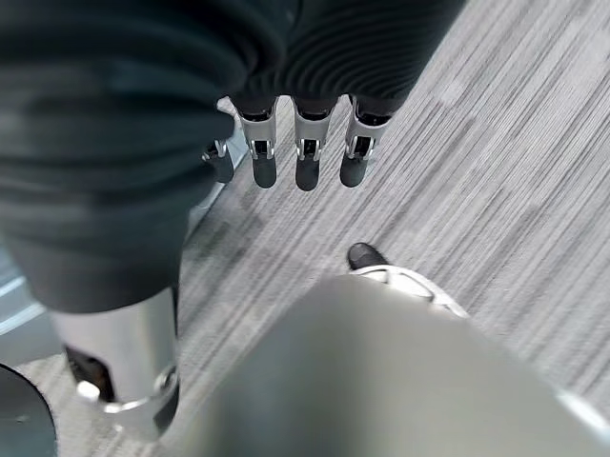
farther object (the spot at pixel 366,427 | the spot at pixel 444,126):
spot at pixel 444,126
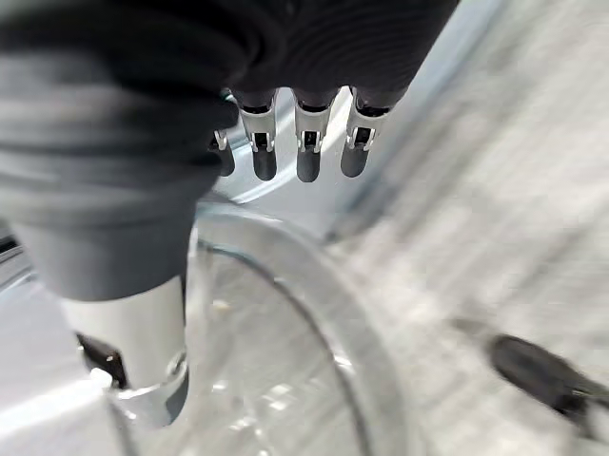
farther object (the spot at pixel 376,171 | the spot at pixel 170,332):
spot at pixel 376,171
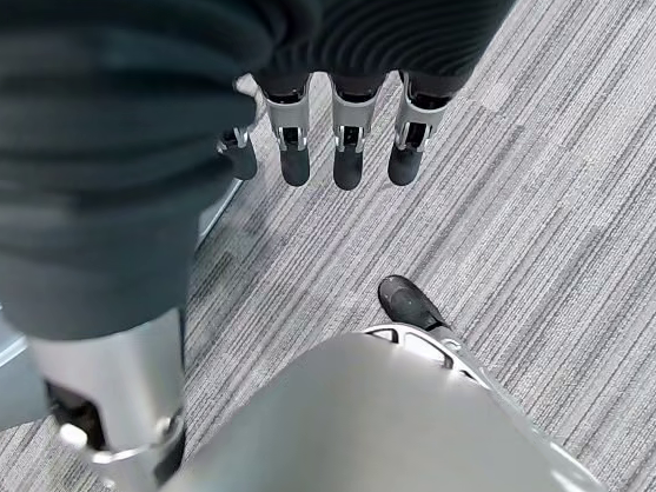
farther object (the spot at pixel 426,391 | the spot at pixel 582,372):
spot at pixel 582,372
